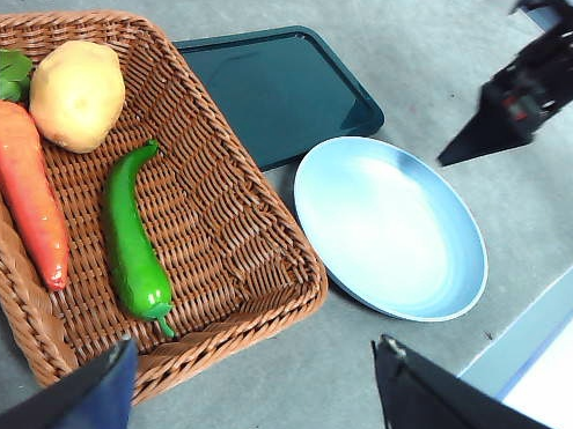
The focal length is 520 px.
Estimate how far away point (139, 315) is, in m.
0.320
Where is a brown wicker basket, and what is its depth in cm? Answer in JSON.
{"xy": [244, 270], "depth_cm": 38.7}
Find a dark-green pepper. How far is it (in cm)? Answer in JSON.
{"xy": [141, 285], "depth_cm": 31.9}
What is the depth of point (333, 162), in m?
0.509
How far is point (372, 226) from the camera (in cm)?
49.0
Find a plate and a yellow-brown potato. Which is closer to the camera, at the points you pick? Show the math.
Plate: pixel (396, 238), depth ≈ 49.3 cm
Yellow-brown potato: pixel (78, 86), depth ≈ 35.3 cm
Compare the depths: 35.3 < 49.3
Answer: yellow-brown potato
